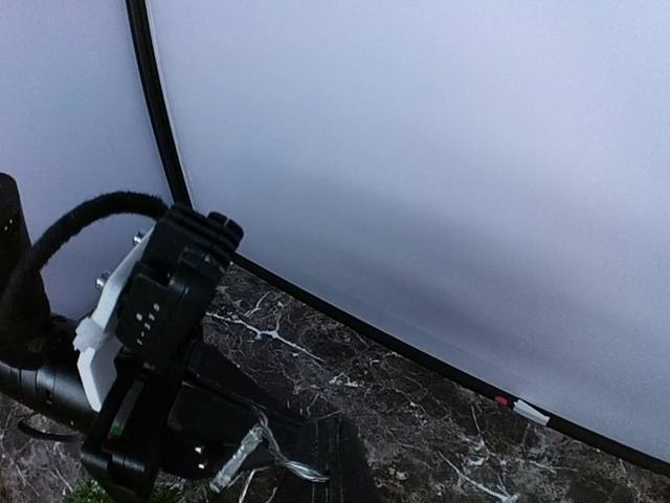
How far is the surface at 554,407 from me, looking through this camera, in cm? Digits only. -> 44.3
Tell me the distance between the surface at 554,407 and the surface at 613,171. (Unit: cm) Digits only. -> 37.6
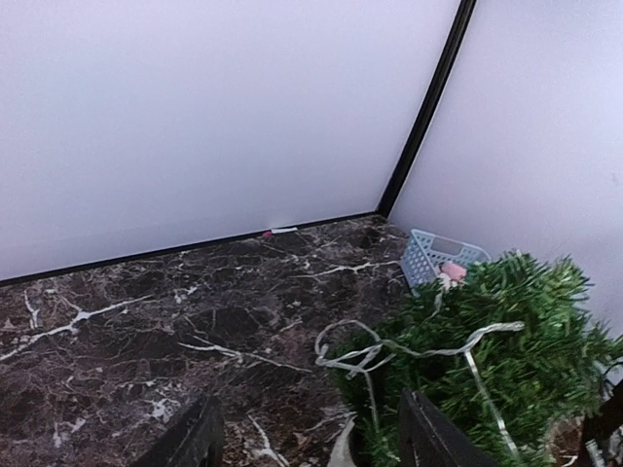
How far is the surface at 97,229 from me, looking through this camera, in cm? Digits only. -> 43.2
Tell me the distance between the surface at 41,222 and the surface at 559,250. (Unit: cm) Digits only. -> 99.4
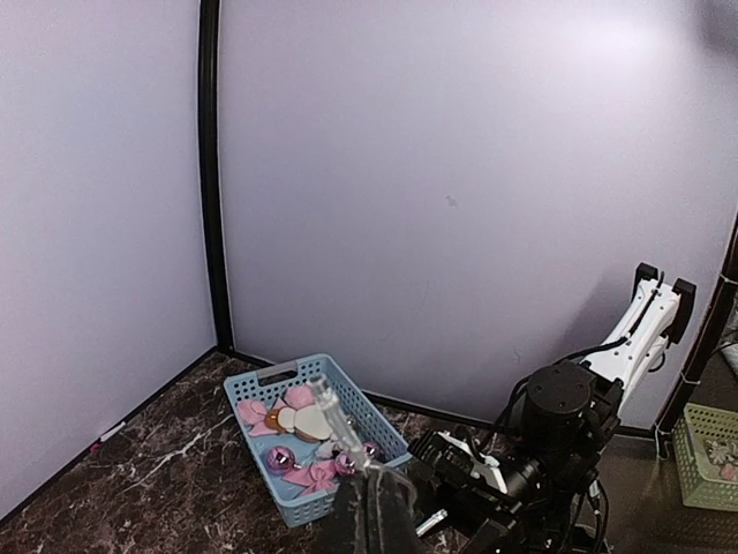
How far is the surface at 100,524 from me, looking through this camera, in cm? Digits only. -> 42.5
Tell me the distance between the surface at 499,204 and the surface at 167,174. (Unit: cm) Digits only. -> 61.4
